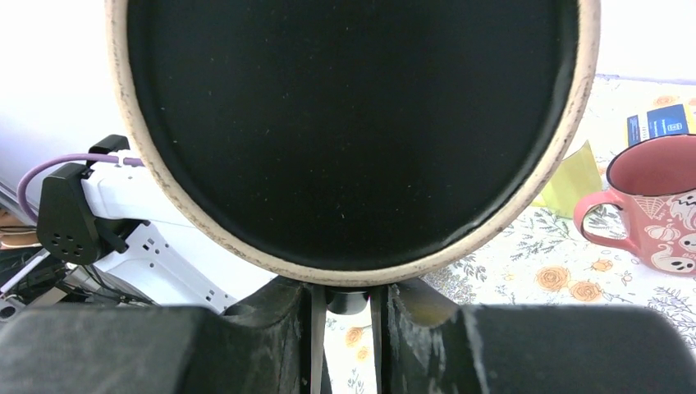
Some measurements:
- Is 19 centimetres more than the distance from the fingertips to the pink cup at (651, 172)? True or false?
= false
